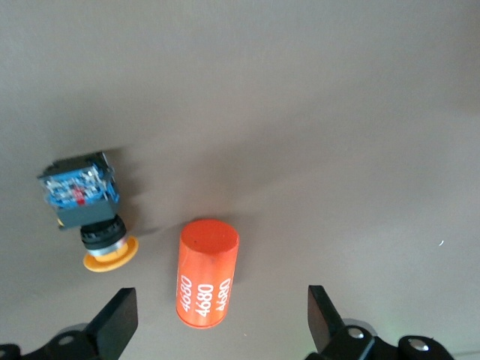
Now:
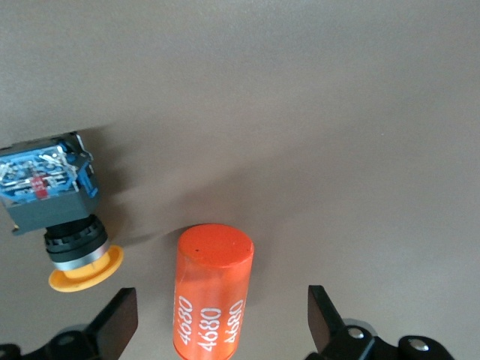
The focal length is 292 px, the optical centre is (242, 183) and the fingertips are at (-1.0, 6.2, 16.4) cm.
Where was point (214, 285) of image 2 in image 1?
[208, 267]
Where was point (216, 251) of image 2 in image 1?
[210, 242]
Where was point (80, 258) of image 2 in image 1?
[107, 247]
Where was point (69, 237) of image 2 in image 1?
[100, 232]
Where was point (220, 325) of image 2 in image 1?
[212, 297]
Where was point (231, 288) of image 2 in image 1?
[221, 270]
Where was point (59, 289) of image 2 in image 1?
[91, 269]
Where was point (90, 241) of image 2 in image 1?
[115, 234]
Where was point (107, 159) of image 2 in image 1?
[125, 171]
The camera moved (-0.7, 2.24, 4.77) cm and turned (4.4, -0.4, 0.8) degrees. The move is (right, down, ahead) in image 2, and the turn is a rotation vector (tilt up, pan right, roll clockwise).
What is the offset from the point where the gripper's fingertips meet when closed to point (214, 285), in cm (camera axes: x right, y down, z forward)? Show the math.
Match in image 1: (208, 267)
Lens distortion: small
Without the rotation = (208, 267) rotated by (-4.4, 0.4, -0.8) degrees = (211, 292)
Parallax in y = 292 - 285 = 7 px, too small to triangulate
Depth ≈ 16.0 cm
Right of the camera = (x - centre x) × depth / focal length = (214 - 242) × 16.0 / 292 = -1.5 cm
Down from the camera = (y - centre y) × depth / focal length = (285 - 183) × 16.0 / 292 = 5.6 cm
Offset = (right, down, depth) - fingertips = (-1.5, 5.6, 16.0) - (-1.0, 6.2, 16.4) = (-0.5, -0.6, -0.4) cm
Would the fingertips close on that exact spot? yes
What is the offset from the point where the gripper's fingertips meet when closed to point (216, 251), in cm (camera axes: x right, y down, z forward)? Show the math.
Match in image 1: (210, 242)
Lens distortion: small
Without the rotation = (210, 242) rotated by (-4.4, 0.4, -0.8) degrees = (212, 266)
Parallax in y = 266 - 251 = 15 px
Pixels from centre = 266 - 183 = 83 px
Depth = (focal length × move down - pixels from centre × move ahead) / parallax = (292 × 2.24 - 83 × 4.77) / 15 = (654.08 - 395.91) / 15 = 258.17 / 15 = 17.2 cm
Right of the camera = (x - centre x) × depth / focal length = (216 - 242) × 17.2 / 292 = -1.5 cm
Down from the camera = (y - centre y) × depth / focal length = (251 - 183) × 17.2 / 292 = 4.0 cm
Offset = (right, down, depth) - fingertips = (-1.5, 4.0, 17.2) - (-1.0, 6.2, 16.4) = (-0.5, -2.2, 0.8) cm
Would the fingertips close on that exact spot? no
